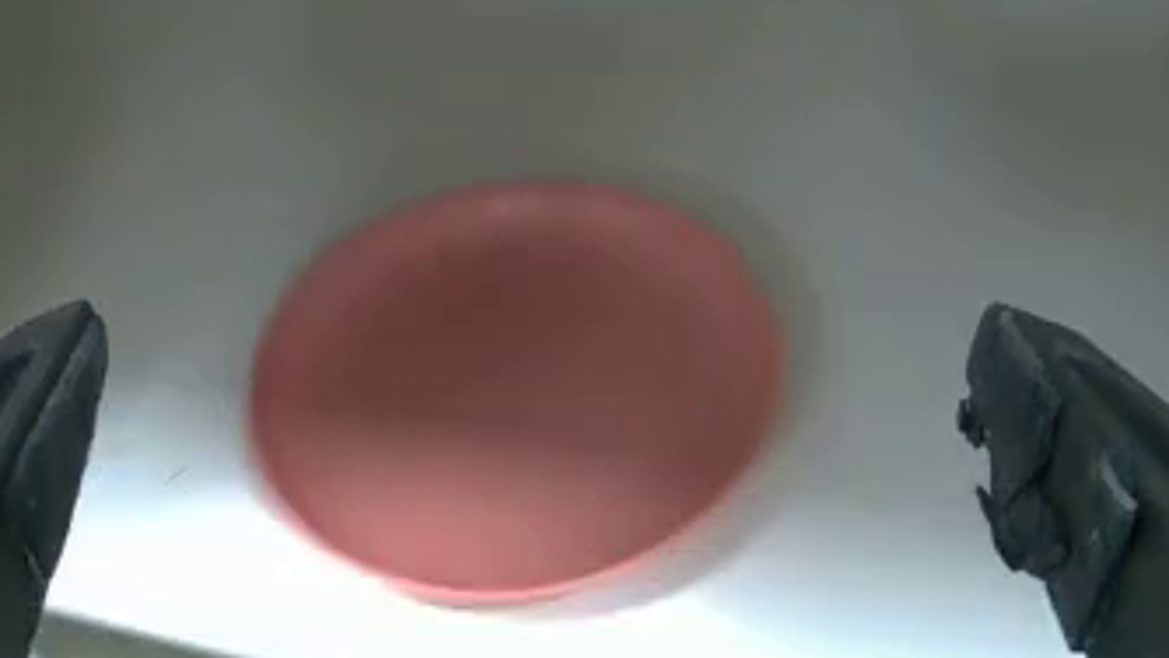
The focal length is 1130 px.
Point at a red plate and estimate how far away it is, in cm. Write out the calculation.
Position in the image: (519, 386)
Opposite edges: (250, 388), (785, 403)
Span in pixels = √((785 - 250)² + (403 - 388)²) = 535 px
Actual span ≈ 17.1 cm
Depth = focal length × actual span / span in pixels = 1130 × 17.1 / 535 = 36.1 cm
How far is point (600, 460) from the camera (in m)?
0.339
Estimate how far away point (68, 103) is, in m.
0.498
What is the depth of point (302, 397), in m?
0.371
